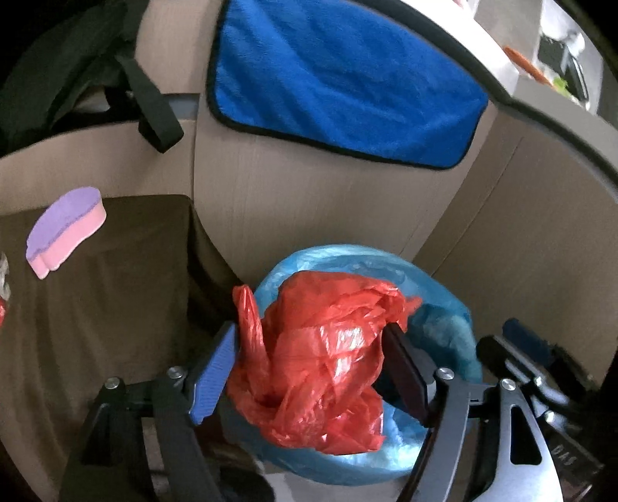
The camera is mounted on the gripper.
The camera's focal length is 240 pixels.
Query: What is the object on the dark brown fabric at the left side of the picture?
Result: It is a two-tone purple and pink sponge.
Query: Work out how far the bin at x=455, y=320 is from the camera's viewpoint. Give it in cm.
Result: 22.0 centimeters, roughly.
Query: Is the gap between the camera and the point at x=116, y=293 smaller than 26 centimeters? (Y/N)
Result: Y
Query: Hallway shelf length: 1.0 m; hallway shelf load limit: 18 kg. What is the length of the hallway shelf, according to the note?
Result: The hallway shelf is 1.0 m long.
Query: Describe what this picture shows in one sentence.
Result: A robotic gripper holds a crumpled red plastic bag over a bin with a blue liner, with a blue cloth hanging behind and a sponge on brown fabric to the left.
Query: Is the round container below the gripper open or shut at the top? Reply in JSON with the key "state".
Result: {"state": "open"}
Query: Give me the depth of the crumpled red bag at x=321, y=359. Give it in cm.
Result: The depth is 9.6 centimeters.
